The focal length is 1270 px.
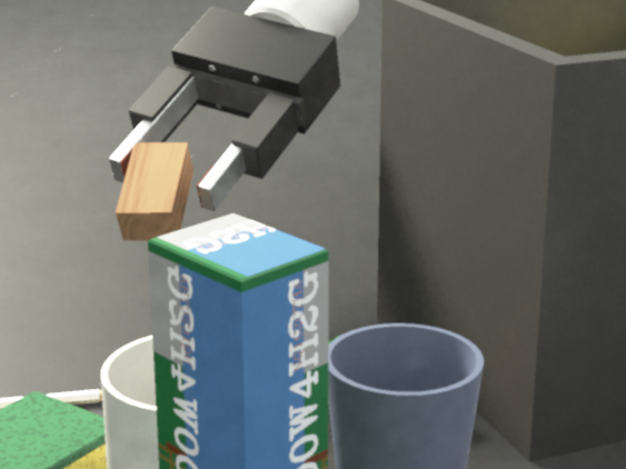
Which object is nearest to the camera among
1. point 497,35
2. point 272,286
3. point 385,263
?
point 272,286

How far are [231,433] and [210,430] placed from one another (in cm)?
1.2

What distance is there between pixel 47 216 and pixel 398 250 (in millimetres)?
365

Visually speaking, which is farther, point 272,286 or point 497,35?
point 497,35

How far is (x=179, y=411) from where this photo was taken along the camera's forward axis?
461 millimetres

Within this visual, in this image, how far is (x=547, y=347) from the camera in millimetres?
669

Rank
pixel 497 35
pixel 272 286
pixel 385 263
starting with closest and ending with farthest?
pixel 272 286 < pixel 497 35 < pixel 385 263

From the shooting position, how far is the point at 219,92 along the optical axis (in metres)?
0.86

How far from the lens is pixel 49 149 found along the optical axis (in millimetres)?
1228

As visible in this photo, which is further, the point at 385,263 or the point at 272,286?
the point at 385,263

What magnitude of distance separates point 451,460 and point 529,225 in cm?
15.0

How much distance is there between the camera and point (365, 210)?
3.495 feet

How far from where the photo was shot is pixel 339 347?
1.922 feet

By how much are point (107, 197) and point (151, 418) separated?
0.54 m

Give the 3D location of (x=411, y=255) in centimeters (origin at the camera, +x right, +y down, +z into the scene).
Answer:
(6.2, 1.3, 79.7)

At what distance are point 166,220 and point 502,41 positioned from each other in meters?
0.24

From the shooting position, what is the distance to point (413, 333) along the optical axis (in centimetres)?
60.1

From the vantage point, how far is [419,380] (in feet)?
1.99

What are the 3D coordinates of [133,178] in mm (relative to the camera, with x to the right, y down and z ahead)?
(-112, -35, 796)

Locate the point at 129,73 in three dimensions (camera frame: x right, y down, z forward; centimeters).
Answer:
(-21.8, -19.1, 151.2)

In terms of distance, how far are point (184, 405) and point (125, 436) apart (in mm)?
149

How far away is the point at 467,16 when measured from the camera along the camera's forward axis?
797 millimetres
